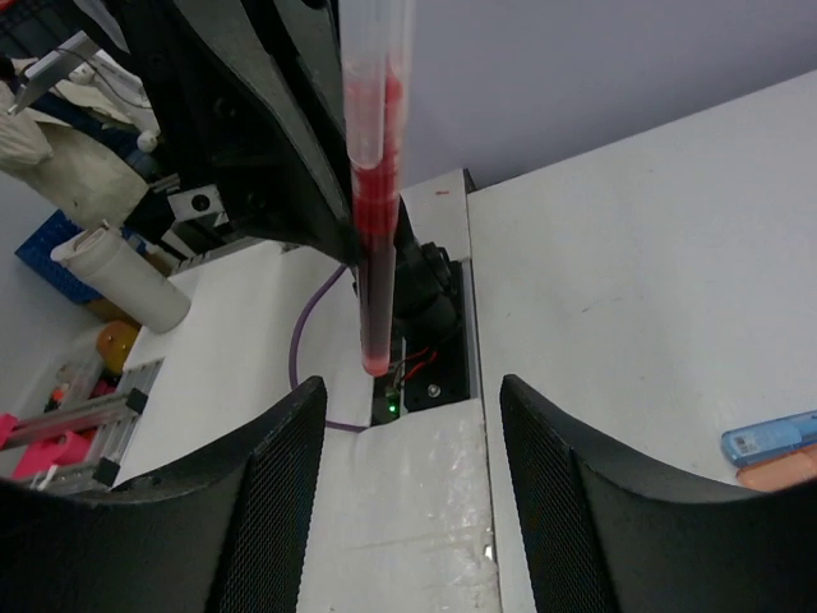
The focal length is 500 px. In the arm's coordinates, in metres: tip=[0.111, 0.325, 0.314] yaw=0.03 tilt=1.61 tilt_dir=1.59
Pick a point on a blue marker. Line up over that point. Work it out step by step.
Blue marker: at (747, 446)
Where the gripper would land: (413, 374)
Offset right in the image ≈ 0.132 m
Offset up in the image ≈ 0.085 m (measured parallel to the ground, though from here the point appears below the landing spot)
Image right, in the arm's axes = (cos(yaw), sin(yaw)) = (cos(0.03), sin(0.03)) = (1.000, 0.030)
Image up, in the arm's axes = (-sin(yaw), cos(yaw)) = (-0.030, 1.000)
Move = offset right × image right + offset up × image up = 0.132 × (1.000, 0.030) + 0.085 × (-0.030, 1.000) = (0.129, 0.089) m
New position = tip + move = (0.111, 0.325) + (0.129, 0.089) = (0.240, 0.414) m
Length of the move = √(0.129² + 0.089²) = 0.157 m
Lined up before moving (within 0.02 m)? 0.157 ≥ 0.02, so no
